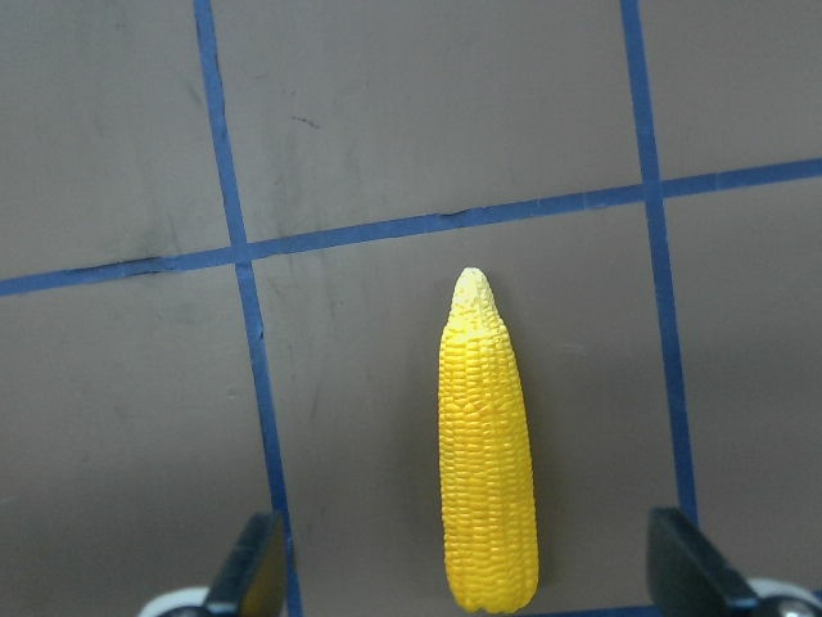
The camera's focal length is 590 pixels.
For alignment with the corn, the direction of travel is right.
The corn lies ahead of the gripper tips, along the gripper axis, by 13.9 centimetres.
